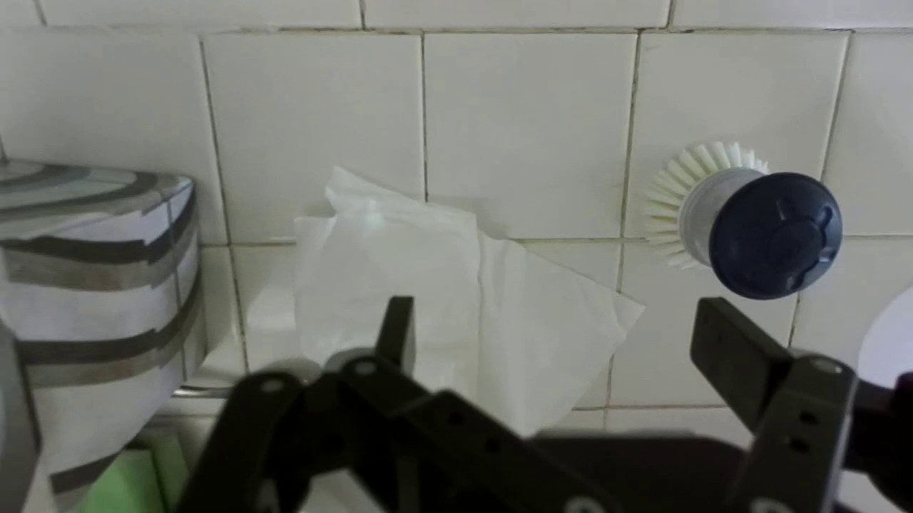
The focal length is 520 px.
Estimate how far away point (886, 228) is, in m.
0.30
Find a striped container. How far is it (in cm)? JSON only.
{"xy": [99, 285], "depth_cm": 20.7}
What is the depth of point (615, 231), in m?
0.30
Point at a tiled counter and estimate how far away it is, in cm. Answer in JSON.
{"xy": [531, 128], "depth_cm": 28.0}
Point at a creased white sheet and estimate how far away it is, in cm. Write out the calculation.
Pixel: (393, 285)
Edges: (297, 254), (608, 363)
Size in the image = sqrt((608 - 297)^2 + (363 - 254)^2) = 330 px
Physical size ≈ 19.8 cm
Depth = focal length * physical size / size in the image = 520 * 19.8 / 330 = 31.2 cm
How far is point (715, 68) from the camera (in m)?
0.27
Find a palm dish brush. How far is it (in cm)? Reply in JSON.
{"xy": [778, 236], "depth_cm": 22.2}
